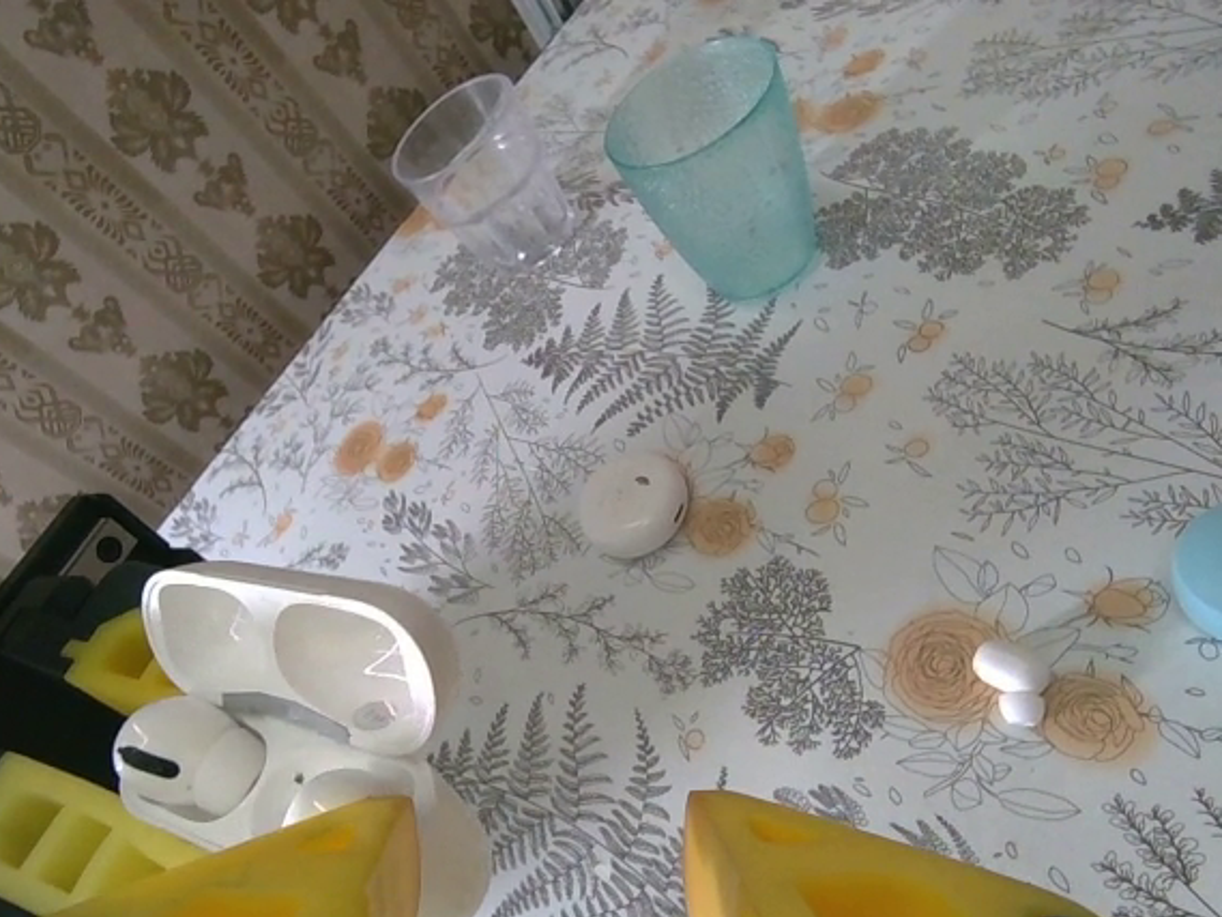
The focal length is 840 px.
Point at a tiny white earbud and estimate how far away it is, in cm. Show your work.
Location: (183, 752)
Edge pixels: (129, 719), (245, 796)
Apparent size = √((245 − 129)² + (796 − 719)²) = 139 px
Physical size ≈ 2.1 cm
Depth = focal length × physical size / apparent size = 840 × 2.1 / 139 = 12.7 cm
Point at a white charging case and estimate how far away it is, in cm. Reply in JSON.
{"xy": [336, 666], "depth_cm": 11.5}
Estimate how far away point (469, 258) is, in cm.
56.8
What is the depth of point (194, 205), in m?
0.62
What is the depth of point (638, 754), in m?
0.32
